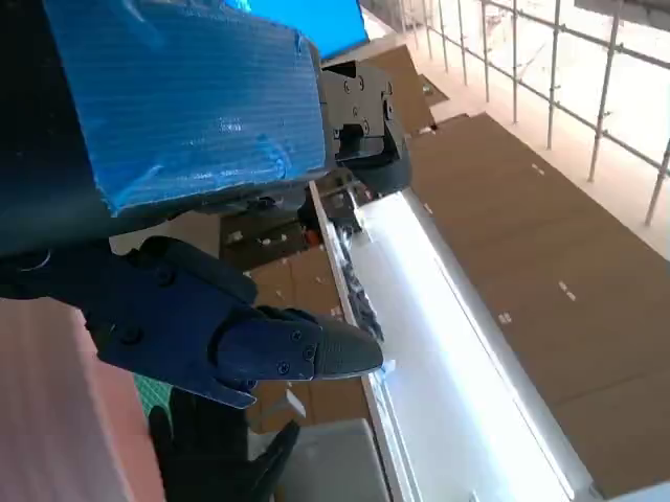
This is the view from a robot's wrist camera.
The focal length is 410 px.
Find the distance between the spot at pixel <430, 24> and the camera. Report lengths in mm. 4439 millimeters
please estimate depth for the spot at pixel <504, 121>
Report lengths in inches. 134.6 inches
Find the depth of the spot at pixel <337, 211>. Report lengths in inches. 131.3 inches
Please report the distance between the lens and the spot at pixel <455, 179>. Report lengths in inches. 106.7 inches
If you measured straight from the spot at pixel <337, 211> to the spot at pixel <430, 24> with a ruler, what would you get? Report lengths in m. 2.634 meters
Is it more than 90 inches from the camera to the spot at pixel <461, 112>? yes
